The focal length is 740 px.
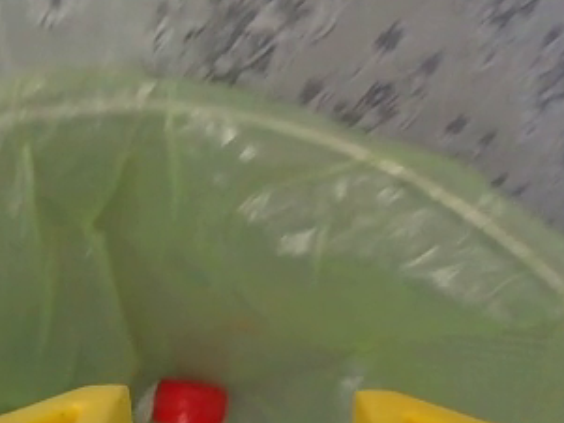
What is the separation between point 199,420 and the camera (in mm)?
307

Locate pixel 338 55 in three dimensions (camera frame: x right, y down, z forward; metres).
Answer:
(0.019, -0.055, 0.255)

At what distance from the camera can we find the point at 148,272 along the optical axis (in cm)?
25.0

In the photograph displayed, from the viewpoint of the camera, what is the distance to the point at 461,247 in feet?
0.691

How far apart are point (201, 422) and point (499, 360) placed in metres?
0.137

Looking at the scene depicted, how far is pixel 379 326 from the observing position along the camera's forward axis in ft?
0.787

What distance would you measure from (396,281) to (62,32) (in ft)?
0.394

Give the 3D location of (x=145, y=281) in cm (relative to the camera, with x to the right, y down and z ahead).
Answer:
(-4.7, 2.4, 25.4)

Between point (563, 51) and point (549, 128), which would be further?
point (549, 128)

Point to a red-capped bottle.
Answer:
[190, 410]

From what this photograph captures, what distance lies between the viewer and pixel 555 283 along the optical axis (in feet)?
0.653

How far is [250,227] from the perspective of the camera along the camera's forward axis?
22.6 cm

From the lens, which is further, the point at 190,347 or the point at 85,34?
the point at 190,347

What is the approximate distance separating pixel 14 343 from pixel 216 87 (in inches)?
4.39

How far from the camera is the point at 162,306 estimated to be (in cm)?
26.6

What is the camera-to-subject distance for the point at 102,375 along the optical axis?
287 millimetres

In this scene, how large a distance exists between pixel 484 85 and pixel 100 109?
181mm
